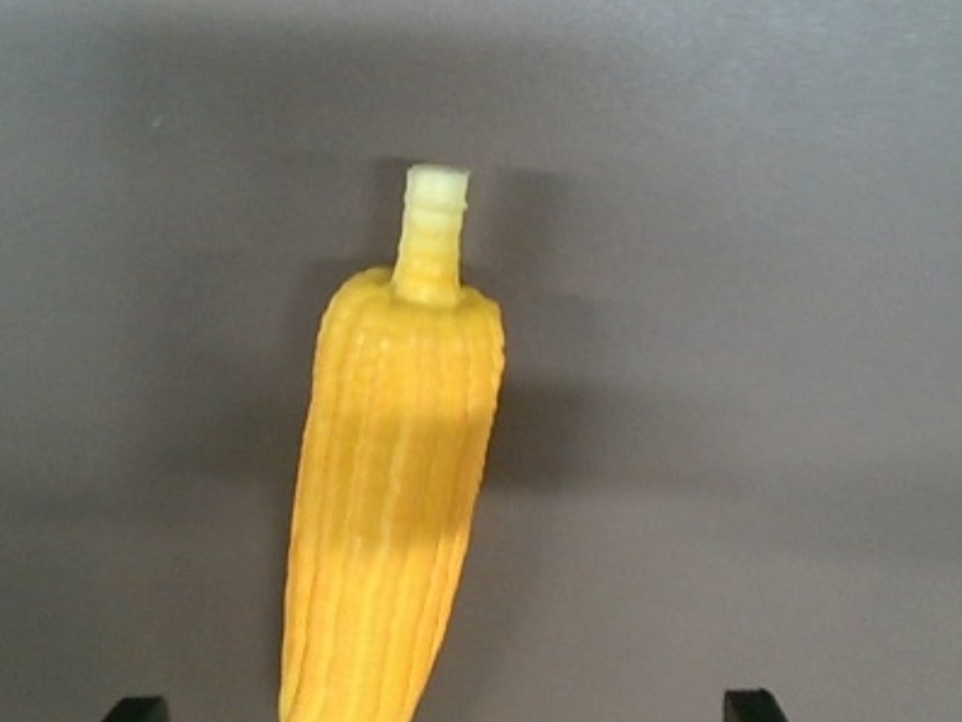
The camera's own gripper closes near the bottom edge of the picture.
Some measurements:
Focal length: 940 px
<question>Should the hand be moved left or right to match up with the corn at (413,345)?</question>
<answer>left</answer>
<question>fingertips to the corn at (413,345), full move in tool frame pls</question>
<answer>left by 12 mm, up by 56 mm, forward by 69 mm</answer>
